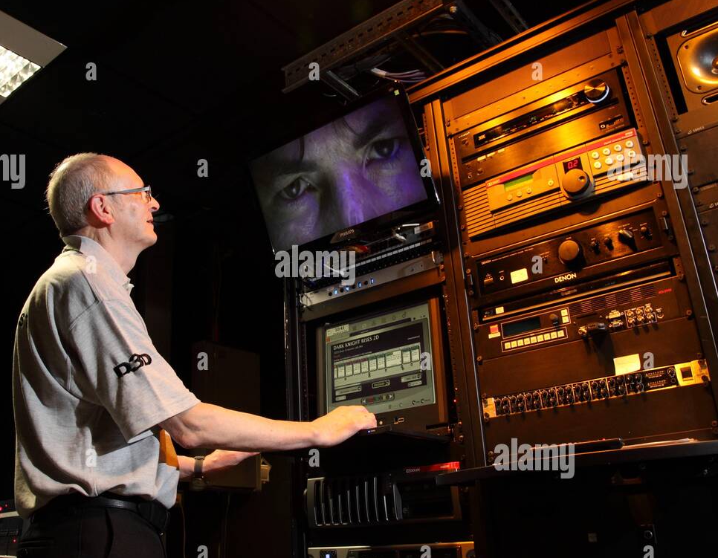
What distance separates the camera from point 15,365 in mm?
1455

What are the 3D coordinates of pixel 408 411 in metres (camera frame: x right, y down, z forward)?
(0.18, 0.47, 2.38)

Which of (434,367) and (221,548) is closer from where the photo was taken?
(434,367)

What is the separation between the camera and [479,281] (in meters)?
2.34

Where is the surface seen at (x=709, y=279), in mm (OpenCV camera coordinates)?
(957, 2, 1886)

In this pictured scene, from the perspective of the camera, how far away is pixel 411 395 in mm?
2408

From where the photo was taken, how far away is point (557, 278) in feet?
7.10

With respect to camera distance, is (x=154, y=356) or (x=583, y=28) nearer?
(x=154, y=356)

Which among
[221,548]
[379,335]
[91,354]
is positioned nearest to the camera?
[91,354]

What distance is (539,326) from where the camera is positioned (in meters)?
2.16

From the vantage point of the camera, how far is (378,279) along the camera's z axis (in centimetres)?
262

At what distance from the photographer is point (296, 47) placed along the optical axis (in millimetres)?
3354

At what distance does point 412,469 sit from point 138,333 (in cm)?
121

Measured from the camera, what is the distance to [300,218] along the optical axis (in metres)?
2.87

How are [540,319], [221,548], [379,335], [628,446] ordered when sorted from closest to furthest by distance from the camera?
[628,446], [540,319], [379,335], [221,548]

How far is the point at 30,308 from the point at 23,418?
0.81 feet

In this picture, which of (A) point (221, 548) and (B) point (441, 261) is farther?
(A) point (221, 548)

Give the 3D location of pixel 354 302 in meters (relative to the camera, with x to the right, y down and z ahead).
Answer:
(-0.02, 0.09, 2.67)

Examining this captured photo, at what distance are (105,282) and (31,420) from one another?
12.8 inches

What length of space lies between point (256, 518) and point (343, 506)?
60.1 inches

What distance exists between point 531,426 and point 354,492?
68 centimetres

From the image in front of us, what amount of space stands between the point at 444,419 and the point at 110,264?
49.8 inches

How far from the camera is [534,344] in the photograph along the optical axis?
2.15m
